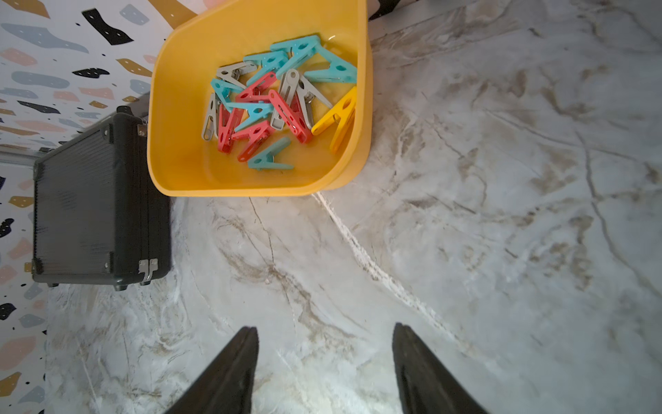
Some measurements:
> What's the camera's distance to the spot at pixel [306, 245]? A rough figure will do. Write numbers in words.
twenty-four centimetres
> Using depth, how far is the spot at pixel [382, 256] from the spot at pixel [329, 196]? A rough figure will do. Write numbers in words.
seven centimetres
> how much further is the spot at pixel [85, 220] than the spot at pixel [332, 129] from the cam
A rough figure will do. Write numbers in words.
nine centimetres
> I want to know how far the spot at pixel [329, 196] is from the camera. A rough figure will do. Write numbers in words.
twenty-three centimetres
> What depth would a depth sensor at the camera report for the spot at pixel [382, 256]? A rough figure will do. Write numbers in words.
twenty centimetres
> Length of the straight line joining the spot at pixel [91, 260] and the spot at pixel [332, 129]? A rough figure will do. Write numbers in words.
thirty-five centimetres
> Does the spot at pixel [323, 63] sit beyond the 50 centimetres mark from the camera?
no
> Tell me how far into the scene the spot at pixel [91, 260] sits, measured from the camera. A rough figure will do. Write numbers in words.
thirty centimetres
